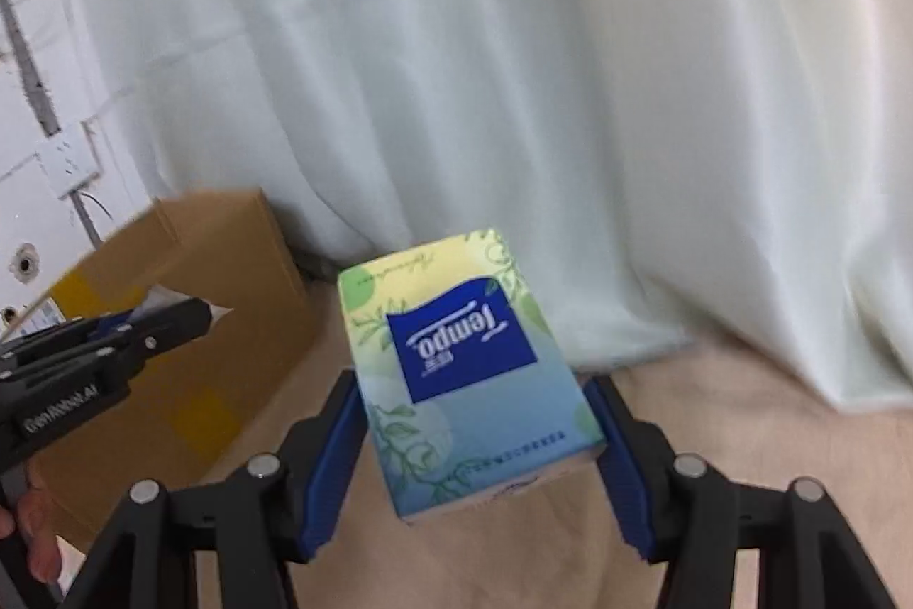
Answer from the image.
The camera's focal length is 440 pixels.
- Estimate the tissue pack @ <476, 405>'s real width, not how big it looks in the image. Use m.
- 0.049 metres
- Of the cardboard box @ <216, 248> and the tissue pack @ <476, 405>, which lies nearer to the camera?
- the tissue pack
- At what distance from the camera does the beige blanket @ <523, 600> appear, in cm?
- 18.5 centimetres
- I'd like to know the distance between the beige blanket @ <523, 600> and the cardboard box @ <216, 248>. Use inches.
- 12.7 inches
